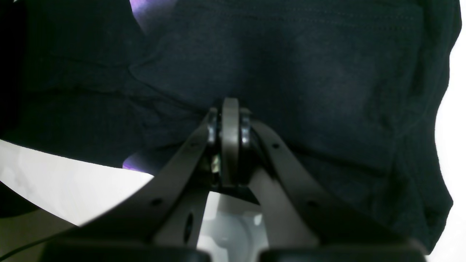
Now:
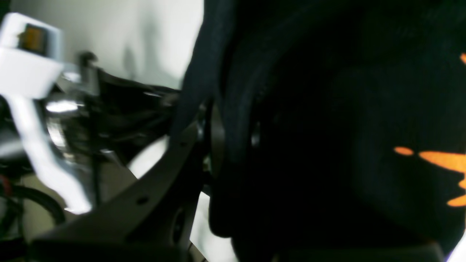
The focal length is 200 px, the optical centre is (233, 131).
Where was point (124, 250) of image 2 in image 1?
on the gripper
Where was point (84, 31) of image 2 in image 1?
out of view
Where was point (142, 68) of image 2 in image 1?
out of view
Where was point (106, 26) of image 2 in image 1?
out of view
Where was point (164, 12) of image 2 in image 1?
out of view
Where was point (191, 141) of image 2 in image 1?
on the gripper
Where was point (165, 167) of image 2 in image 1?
on the gripper
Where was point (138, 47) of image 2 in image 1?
out of view
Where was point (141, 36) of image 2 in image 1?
out of view
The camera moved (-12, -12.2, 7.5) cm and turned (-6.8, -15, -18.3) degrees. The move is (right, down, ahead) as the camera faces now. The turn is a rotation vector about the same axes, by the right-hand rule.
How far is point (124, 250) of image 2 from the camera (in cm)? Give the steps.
Same point in image 1: it moves with the camera, so can't triangulate
Depth ≈ 3.7 cm
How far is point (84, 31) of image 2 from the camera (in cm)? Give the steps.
Same point in image 1: out of view, so can't triangulate
Depth ≈ 31.0 cm
